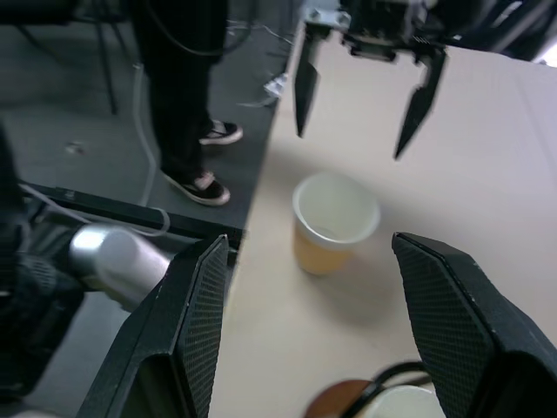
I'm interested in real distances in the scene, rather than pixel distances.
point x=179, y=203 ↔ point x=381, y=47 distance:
1071 mm
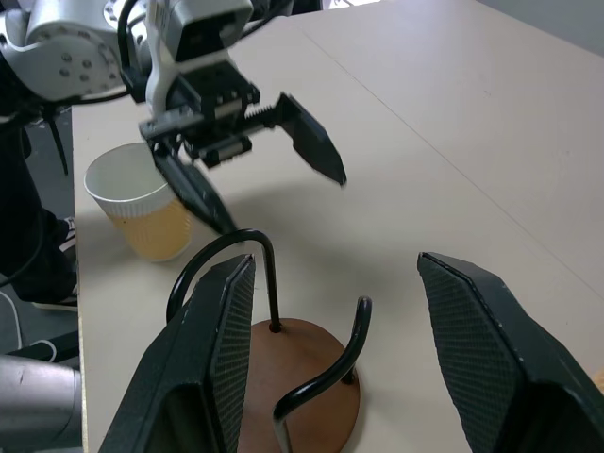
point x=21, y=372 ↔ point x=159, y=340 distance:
450 mm
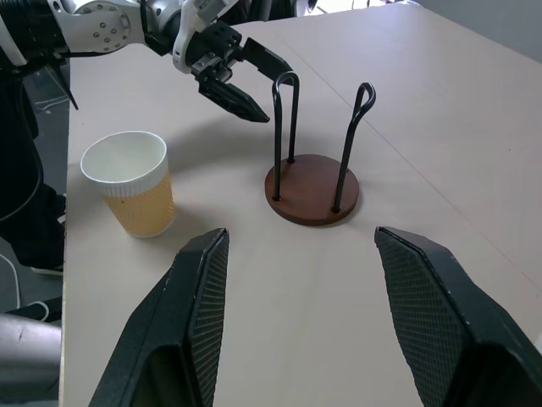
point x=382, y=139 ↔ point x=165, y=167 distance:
290 mm
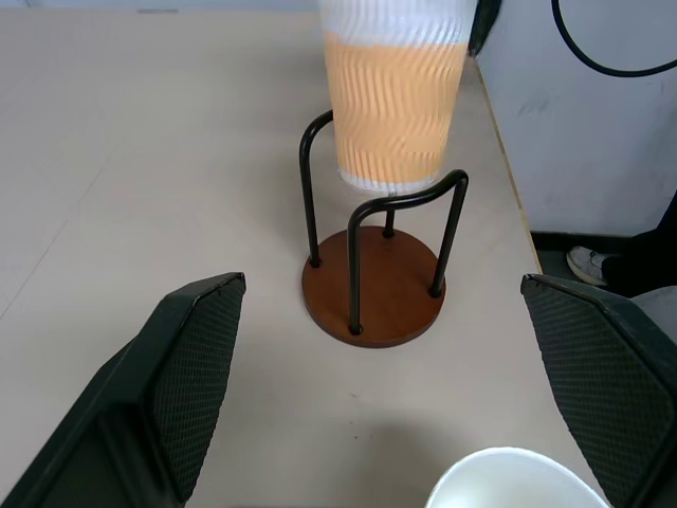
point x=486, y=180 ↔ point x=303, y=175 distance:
208 mm
